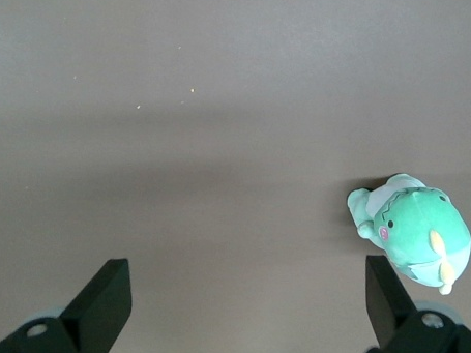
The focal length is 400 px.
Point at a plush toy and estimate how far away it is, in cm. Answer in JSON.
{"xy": [407, 217], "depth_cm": 44.8}
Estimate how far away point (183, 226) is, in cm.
60.8
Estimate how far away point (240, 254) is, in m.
0.618
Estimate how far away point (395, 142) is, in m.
0.605
